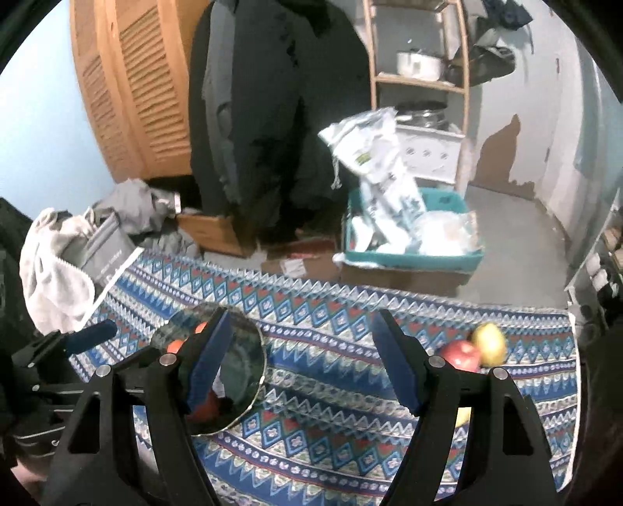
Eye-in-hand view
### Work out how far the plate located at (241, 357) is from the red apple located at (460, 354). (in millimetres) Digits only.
343

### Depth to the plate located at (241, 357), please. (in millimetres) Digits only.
365

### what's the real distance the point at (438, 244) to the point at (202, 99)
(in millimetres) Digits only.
713

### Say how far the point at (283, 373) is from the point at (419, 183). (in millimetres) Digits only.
671

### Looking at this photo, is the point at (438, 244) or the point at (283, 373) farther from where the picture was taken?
point at (438, 244)

